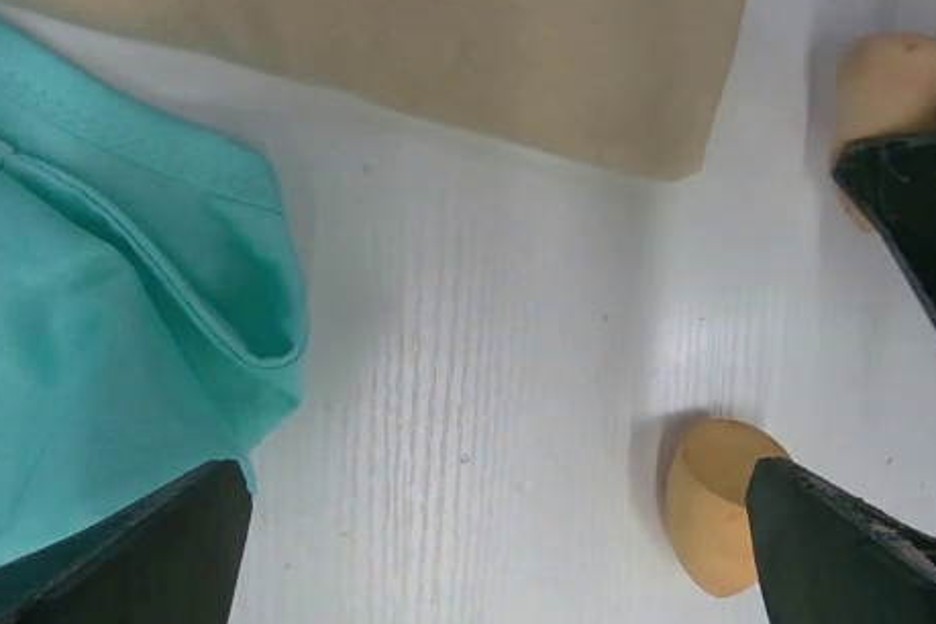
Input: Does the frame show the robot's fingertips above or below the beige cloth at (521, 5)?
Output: Below.
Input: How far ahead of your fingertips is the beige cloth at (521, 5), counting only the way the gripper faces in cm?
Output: 13.4cm.
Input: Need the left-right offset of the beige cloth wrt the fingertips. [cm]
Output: Right 0.6cm.
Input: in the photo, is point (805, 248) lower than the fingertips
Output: No.
